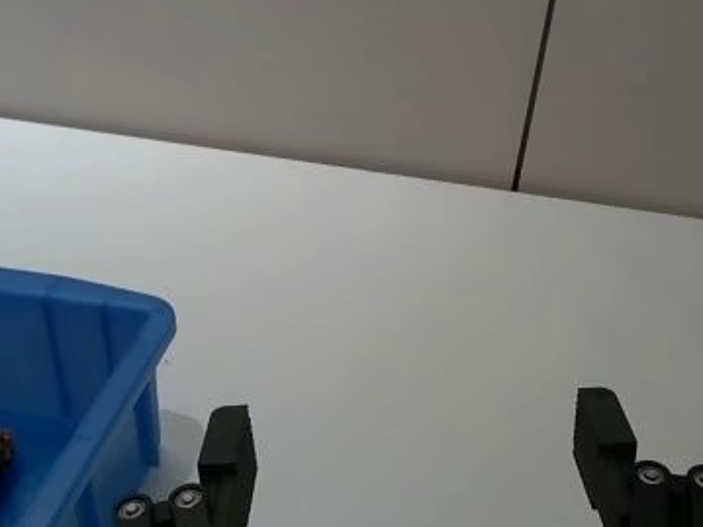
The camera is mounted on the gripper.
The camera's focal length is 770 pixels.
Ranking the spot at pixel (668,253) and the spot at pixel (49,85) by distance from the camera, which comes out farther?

spot at pixel (49,85)

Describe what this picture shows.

Two black gripper fingers reach over a mostly empty white surface, with part of a blue plastic bin at the left and a pale panelled backdrop behind.

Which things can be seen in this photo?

A blue plastic bin with a small brown item in it, a white surface, a pale panelled backdrop and two black gripper fingers.

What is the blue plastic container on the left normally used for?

Storing or carrying items

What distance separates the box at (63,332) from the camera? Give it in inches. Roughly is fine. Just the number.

12

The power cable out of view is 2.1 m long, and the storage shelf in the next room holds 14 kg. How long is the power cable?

The power cable is 2.1 m long.

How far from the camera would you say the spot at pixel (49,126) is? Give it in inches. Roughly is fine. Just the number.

22

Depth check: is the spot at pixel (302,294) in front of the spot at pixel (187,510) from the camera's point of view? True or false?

false

